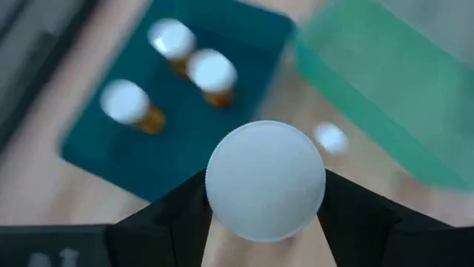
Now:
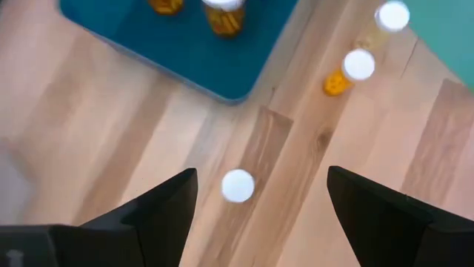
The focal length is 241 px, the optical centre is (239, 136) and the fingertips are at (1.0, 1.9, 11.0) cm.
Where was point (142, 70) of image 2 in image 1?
[122, 198]
